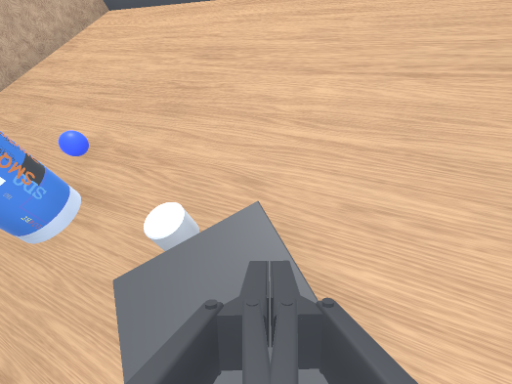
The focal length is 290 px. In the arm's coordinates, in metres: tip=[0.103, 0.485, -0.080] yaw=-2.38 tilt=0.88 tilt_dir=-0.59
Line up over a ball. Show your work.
Ball: at (73, 143)
Going straight down, the gripper lands at: (274, 288)
Gap right in the image ≈ -0.244 m
Gap up in the image ≈ 0.211 m
Image right, in the arm's axes = (cos(yaw), sin(yaw)) = (cos(-2.38), sin(-2.38)) = (-0.724, -0.690)
Image up, in the arm's axes = (-sin(yaw), cos(yaw)) = (0.690, -0.724)
Move = gap right × image right + gap up × image up = -0.244 × (-0.724, -0.690) + 0.211 × (0.690, -0.724) = (0.322, 0.016) m
Target = tip + move = (0.103, 0.485) + (0.322, 0.016) = (0.425, 0.501) m
Length of the move = √(0.322² + 0.016²) = 0.322 m
Lined up before the move (within 0.02 m)? 0.322 ≥ 0.02, so no
